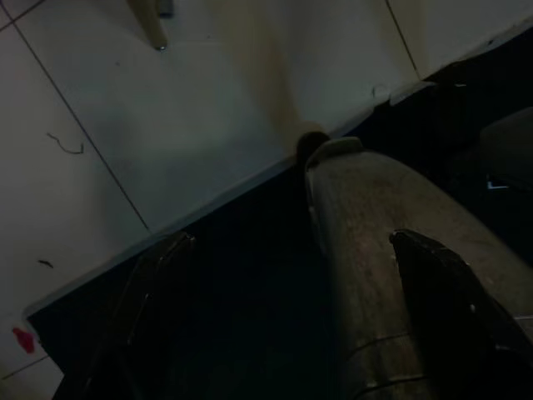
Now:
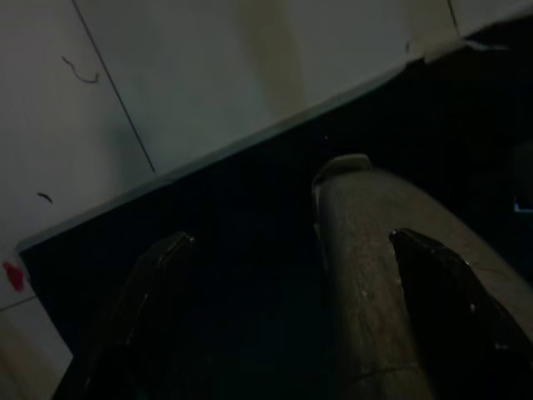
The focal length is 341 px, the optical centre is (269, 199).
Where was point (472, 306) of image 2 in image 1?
on the gripper
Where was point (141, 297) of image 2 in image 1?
on the gripper
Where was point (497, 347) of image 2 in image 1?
on the gripper
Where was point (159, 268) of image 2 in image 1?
on the gripper
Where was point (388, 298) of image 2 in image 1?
on the gripper
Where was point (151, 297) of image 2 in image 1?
on the gripper
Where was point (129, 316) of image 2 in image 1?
on the gripper
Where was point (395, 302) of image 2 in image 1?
on the gripper
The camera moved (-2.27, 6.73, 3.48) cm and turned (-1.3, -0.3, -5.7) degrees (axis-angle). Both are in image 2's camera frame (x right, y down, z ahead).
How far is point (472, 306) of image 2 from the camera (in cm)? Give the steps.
In image 1: it moves with the camera, so can't triangulate
Estimated depth ≈ 7.1 cm
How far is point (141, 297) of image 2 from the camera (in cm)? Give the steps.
In image 1: it moves with the camera, so can't triangulate
Estimated depth ≈ 7.3 cm
